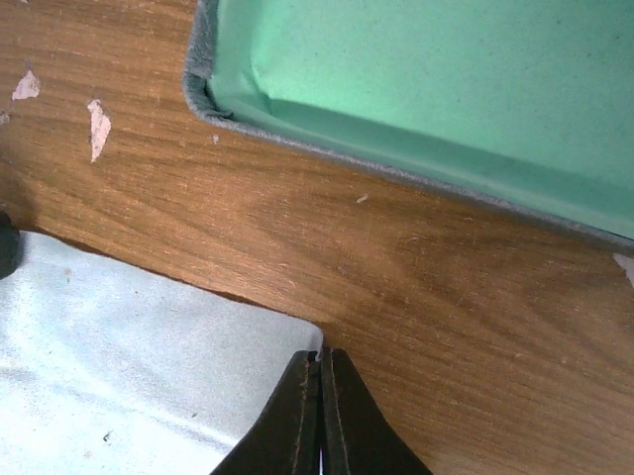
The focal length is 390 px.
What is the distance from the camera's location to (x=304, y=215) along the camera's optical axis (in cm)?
9.4

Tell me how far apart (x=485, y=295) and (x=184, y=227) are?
0.07 m

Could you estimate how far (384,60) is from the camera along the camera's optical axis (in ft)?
0.28

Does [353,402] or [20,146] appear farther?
[20,146]

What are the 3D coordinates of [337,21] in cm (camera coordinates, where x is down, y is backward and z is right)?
(-4.9, -8.6, 0.4)

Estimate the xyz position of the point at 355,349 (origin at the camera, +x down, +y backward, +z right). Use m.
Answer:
(0.027, -0.095, 0.009)

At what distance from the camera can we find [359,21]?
0.09 meters

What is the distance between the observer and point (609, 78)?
0.08 metres

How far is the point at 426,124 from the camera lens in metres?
0.09

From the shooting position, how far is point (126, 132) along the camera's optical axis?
0.326 ft

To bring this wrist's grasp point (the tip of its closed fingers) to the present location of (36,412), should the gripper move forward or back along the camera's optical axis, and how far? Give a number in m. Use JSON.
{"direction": "forward", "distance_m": 0.019}

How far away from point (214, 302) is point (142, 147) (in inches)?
1.73

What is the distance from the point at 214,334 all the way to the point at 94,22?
0.282ft

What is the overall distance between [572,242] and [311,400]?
6.5 cm

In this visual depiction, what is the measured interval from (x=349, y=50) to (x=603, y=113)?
5.5cm

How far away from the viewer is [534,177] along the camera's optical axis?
83 mm

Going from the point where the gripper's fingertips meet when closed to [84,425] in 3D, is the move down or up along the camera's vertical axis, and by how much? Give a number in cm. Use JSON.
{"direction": "down", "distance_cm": 2.1}

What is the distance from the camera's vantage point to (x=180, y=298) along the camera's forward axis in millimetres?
102

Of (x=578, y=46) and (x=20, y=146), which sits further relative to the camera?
(x=20, y=146)

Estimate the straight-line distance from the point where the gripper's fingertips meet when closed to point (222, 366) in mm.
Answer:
27

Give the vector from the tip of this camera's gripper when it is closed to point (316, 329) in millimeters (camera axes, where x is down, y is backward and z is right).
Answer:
(-11, -1, -1)

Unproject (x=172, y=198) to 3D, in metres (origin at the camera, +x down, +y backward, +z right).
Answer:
(-0.010, -0.099, -0.037)

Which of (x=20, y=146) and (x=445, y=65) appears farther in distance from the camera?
(x=20, y=146)

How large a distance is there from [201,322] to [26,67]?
3.25 inches

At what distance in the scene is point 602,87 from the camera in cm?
7.9
